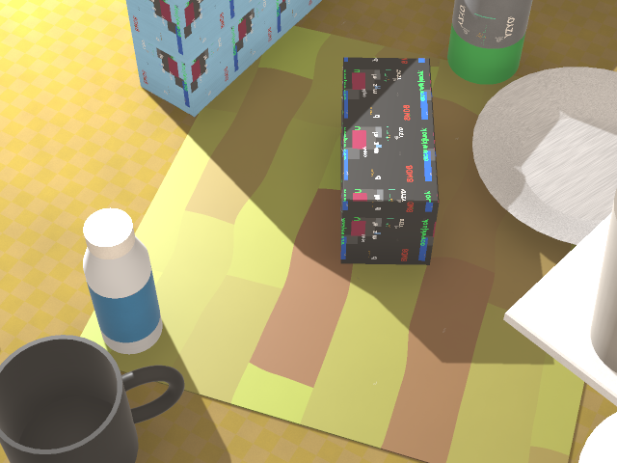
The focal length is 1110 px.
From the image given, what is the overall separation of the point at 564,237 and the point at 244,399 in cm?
25.5

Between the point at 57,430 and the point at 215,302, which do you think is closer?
the point at 57,430

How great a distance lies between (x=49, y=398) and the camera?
725 millimetres

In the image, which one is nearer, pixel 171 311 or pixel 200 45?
pixel 171 311

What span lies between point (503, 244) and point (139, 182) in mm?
279

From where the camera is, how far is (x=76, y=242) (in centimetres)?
81.5

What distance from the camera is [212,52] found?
2.836 feet

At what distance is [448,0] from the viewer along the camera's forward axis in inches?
38.38

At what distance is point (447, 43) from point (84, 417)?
44.3 centimetres

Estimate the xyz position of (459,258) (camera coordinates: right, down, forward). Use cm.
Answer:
(11.0, 1.9, 80.5)

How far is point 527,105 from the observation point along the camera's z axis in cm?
87.9

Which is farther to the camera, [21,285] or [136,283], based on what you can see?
[21,285]

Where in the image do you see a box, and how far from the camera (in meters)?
(388, 162), 0.763 meters

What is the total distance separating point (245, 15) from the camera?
0.878m

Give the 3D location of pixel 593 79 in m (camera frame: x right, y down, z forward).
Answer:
(0.228, -0.122, 0.888)

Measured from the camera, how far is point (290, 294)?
0.786 metres

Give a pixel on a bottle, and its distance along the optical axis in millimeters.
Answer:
(120, 283), 691 millimeters

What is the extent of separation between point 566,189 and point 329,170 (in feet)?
0.592

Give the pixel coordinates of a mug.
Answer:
(74, 402)

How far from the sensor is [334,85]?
910 mm
